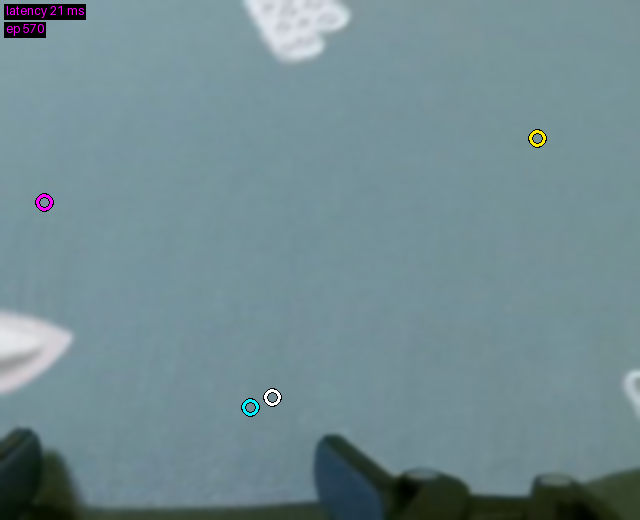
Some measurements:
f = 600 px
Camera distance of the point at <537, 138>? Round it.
Approx. 26 centimetres.
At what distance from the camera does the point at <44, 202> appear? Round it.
Approx. 20 centimetres.
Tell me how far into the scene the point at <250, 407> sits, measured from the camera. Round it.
Approx. 16 centimetres.
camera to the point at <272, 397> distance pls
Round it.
Approx. 17 centimetres.
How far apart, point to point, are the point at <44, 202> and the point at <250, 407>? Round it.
Approx. 11 centimetres.
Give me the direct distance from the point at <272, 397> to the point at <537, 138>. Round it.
Approx. 17 centimetres.
